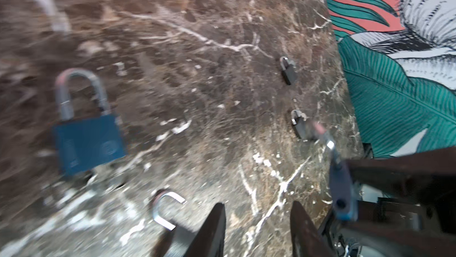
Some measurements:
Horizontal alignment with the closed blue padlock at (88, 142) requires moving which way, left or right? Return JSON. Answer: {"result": "left"}
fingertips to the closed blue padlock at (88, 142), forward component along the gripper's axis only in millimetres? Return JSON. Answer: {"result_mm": 53}
